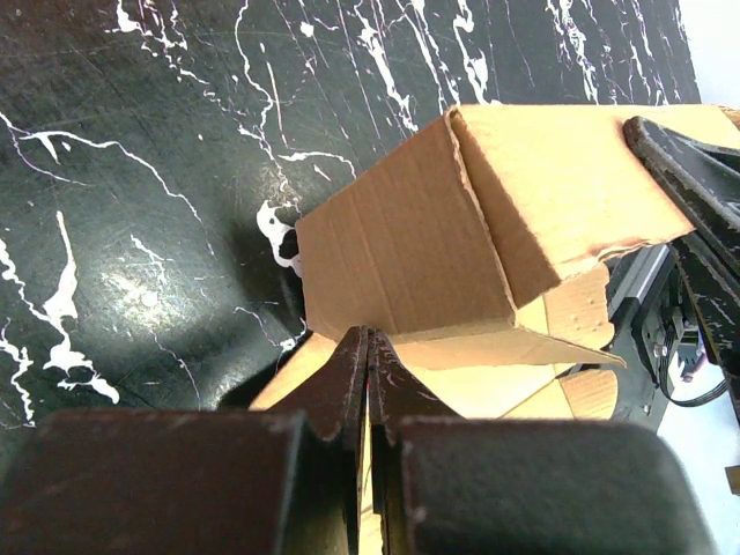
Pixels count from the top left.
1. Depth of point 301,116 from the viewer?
~19.8 centimeters
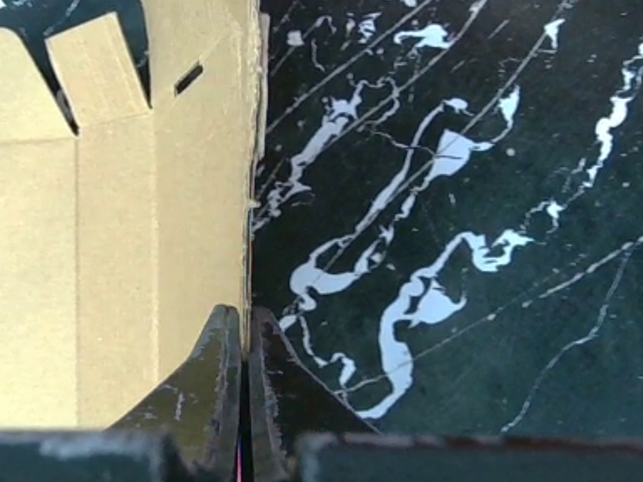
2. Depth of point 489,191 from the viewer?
~27.0 centimeters
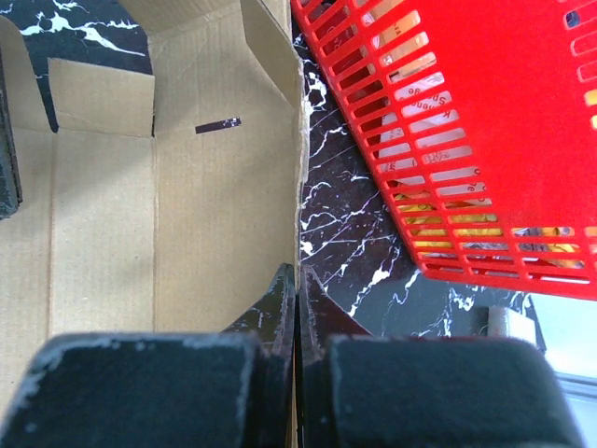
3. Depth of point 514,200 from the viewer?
~27.9 centimeters
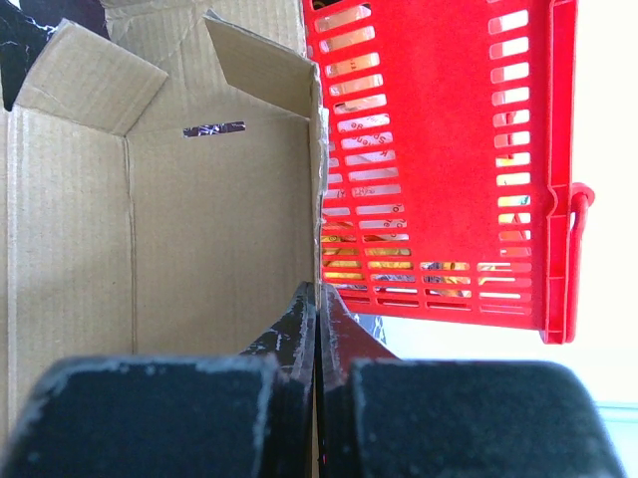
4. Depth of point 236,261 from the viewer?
~17.6 centimeters
